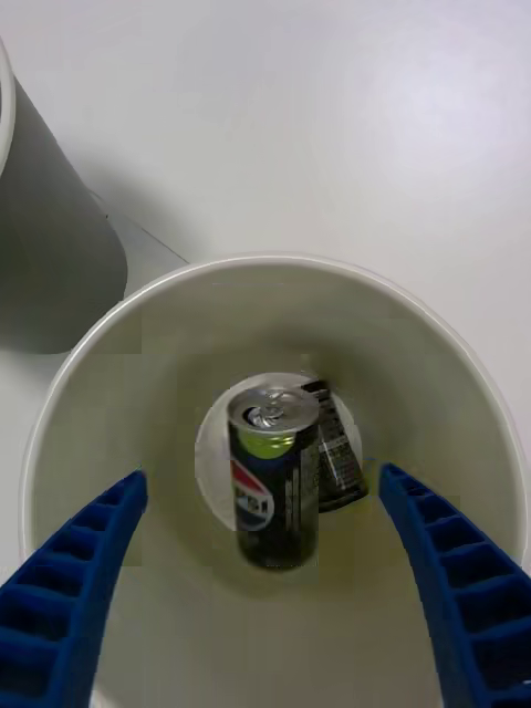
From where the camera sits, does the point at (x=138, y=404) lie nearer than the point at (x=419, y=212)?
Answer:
yes
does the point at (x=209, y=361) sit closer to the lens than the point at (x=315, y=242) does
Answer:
yes
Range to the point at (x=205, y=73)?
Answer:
46.5 cm
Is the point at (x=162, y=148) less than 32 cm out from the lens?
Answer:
no
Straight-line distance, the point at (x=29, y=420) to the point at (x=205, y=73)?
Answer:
40.6 cm
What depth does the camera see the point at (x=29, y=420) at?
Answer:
41.7 cm
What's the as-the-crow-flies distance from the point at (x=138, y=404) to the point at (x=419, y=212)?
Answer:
33.2 cm
